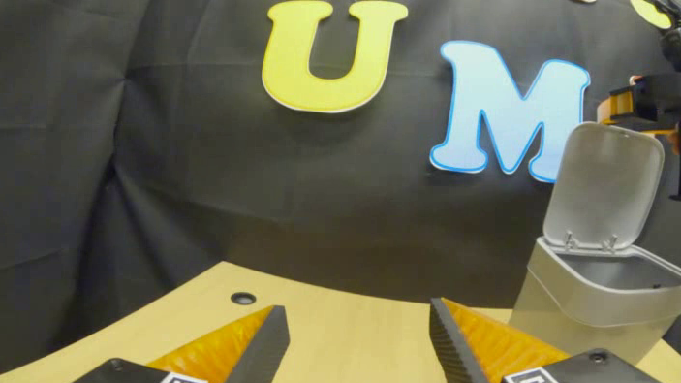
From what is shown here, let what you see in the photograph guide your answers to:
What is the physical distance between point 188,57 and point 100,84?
0.36 m

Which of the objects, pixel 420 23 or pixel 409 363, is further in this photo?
pixel 420 23

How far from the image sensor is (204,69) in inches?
30.10

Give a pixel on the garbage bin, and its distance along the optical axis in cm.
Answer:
(592, 303), 22.9 cm

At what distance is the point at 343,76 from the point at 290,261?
1.786 feet

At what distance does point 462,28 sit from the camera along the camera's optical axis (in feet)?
2.06

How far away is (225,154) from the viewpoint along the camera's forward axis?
2.539ft

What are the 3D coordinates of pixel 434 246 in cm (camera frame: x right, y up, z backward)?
(22.2, -15.2, -70.3)

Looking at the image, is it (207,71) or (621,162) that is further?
(207,71)

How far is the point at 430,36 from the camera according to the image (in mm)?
649

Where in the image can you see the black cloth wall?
(56, 134)

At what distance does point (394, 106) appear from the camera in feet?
2.24

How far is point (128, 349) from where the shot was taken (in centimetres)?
37.8

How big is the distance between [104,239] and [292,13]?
1.07 metres

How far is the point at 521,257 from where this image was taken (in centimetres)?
65.7

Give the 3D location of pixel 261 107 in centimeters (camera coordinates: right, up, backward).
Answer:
(-20.4, 24.1, -74.3)

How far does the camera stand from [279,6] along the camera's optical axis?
70.0 cm

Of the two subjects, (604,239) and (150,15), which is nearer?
(604,239)

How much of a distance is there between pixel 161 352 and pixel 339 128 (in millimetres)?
657
